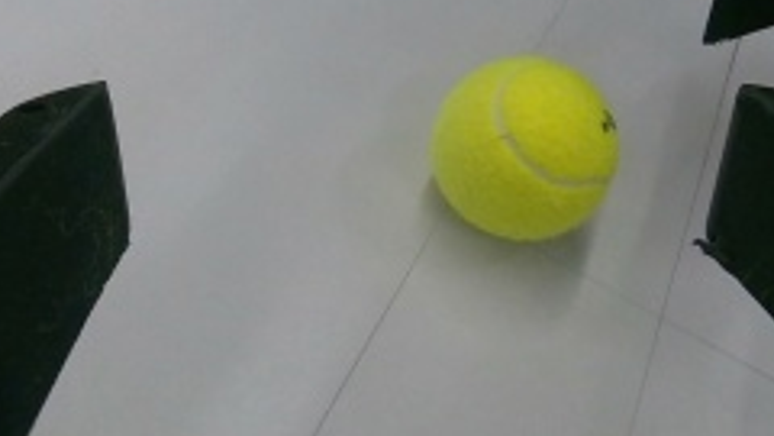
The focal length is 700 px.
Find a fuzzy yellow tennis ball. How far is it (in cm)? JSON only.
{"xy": [524, 140], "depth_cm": 23.0}
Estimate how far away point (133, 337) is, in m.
0.22
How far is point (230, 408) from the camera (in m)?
0.22
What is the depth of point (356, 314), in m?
0.24
